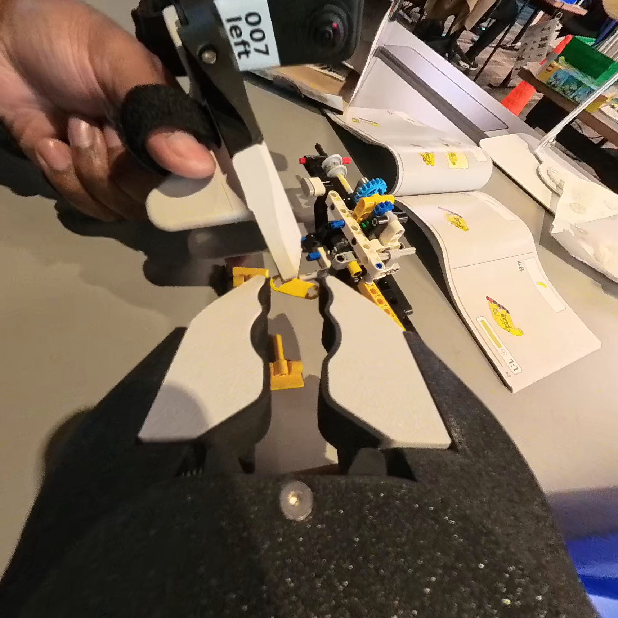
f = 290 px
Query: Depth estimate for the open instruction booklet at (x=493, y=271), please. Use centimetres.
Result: I'd estimate 26.1 cm.
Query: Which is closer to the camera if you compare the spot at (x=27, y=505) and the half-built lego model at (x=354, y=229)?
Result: The spot at (x=27, y=505), by the look of it.
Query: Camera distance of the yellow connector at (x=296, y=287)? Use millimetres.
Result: The camera is 135 mm from the yellow connector at (x=296, y=287).
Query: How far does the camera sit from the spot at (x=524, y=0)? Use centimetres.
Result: It's 280.7 cm away.
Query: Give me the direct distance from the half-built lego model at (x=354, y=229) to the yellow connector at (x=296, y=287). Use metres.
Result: Just about 0.083 m.
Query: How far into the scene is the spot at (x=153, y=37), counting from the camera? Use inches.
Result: Roughly 5.8 in from the viewpoint.
